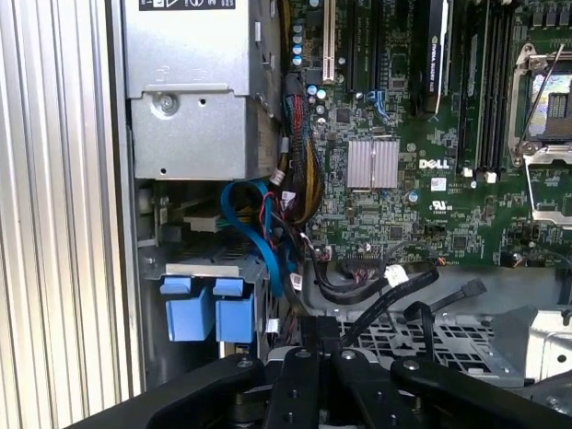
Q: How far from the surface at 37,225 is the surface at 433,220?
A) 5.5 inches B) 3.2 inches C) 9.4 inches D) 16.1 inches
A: D
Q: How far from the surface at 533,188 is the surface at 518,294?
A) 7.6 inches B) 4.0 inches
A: B
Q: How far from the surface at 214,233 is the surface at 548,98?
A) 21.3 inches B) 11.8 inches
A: B
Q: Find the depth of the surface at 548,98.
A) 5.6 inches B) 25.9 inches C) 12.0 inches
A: C
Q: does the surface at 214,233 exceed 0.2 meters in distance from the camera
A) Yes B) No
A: A
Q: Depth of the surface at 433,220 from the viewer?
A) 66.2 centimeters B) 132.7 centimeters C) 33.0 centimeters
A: C
